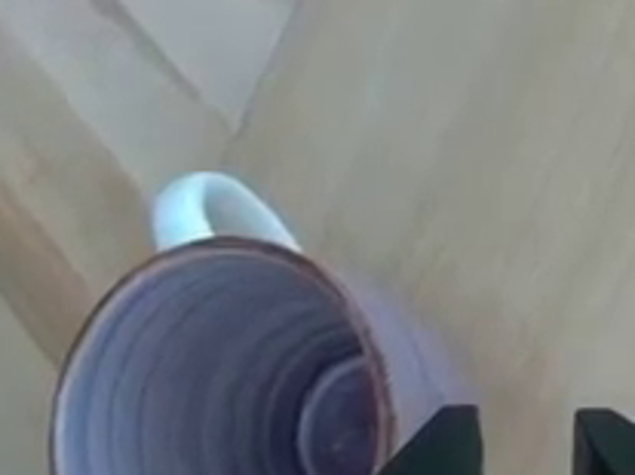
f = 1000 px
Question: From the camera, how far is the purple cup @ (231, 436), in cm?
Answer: 28.6 cm

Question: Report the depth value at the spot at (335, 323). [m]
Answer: 0.299 m

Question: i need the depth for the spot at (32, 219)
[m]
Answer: 0.454 m

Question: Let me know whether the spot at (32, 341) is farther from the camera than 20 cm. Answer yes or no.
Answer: yes

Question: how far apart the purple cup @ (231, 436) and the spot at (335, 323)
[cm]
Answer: 4.5 cm

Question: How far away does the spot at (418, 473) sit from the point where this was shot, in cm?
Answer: 8.5 cm

